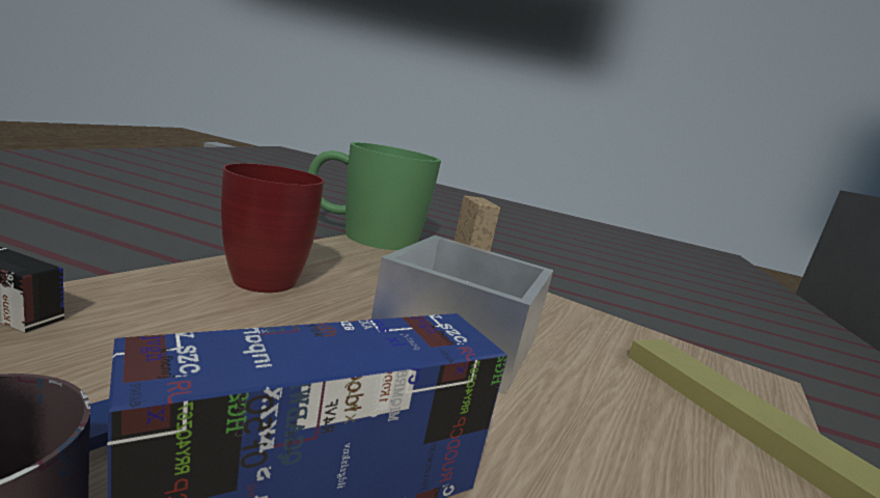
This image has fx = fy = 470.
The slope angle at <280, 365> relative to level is 0°.
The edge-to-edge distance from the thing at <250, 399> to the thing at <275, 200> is 6 inches.
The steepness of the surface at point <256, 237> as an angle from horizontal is 84°.
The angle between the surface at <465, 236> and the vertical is 0°.
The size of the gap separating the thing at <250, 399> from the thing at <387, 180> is 11 inches.
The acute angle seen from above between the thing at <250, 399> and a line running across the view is 31°.
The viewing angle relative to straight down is 74°.
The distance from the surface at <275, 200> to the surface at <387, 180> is 7 inches.
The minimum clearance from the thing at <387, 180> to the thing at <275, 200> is 4 inches.
